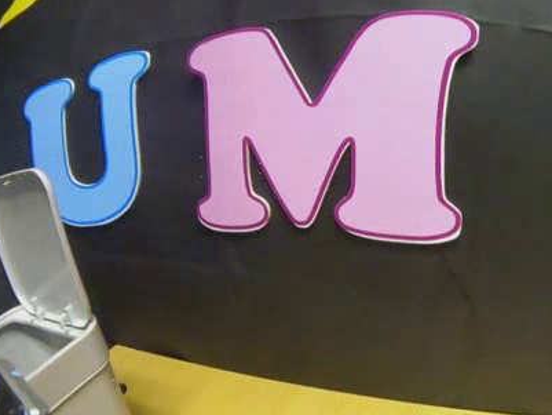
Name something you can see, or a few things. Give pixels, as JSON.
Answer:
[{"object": "bin", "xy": [54, 392]}]

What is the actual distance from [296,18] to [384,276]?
32.1 centimetres

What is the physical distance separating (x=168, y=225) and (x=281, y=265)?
0.171 m

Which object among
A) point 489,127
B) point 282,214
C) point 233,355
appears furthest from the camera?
point 233,355

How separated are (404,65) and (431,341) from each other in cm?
32.7

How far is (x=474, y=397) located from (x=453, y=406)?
3.3cm

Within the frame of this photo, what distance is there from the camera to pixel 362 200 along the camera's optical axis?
17.00 inches

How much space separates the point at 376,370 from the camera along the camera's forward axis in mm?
486

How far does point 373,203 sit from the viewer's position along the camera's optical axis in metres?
0.427

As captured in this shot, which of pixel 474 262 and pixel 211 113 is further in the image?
pixel 211 113

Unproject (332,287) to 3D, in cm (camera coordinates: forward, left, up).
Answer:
(47.6, -6.2, -9.9)

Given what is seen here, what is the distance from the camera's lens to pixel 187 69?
0.492 metres

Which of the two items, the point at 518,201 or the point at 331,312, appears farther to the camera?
the point at 331,312

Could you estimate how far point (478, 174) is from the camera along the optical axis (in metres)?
0.370

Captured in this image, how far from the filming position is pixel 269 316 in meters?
0.535

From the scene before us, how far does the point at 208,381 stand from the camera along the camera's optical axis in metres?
0.625

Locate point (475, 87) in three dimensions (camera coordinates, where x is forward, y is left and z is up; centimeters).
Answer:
(35.4, -16.0, 12.8)

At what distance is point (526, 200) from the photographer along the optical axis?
35.3 cm
